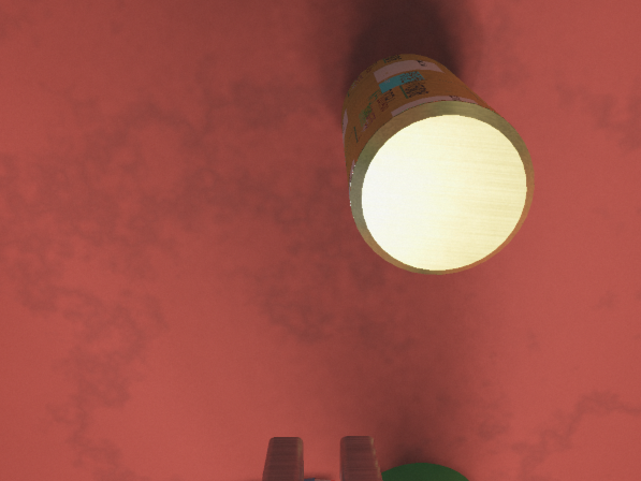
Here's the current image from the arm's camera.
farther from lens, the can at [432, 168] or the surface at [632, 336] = surface at [632, 336]
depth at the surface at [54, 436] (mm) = 421
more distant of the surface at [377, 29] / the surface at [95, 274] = surface at [95, 274]
